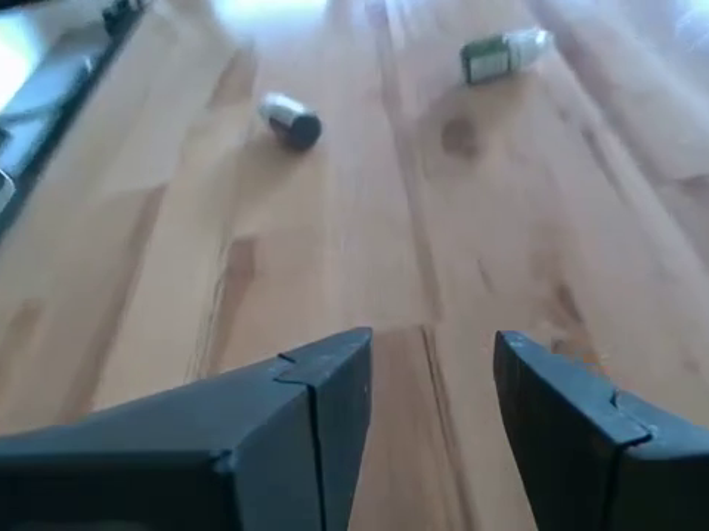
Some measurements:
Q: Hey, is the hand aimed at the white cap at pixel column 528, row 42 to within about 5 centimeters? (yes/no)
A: no
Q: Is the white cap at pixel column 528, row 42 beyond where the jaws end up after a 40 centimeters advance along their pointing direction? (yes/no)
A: no
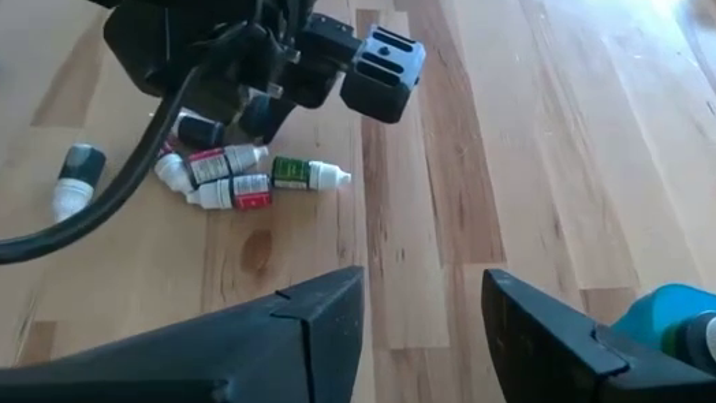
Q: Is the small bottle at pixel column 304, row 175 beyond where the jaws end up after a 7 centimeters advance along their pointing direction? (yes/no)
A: yes
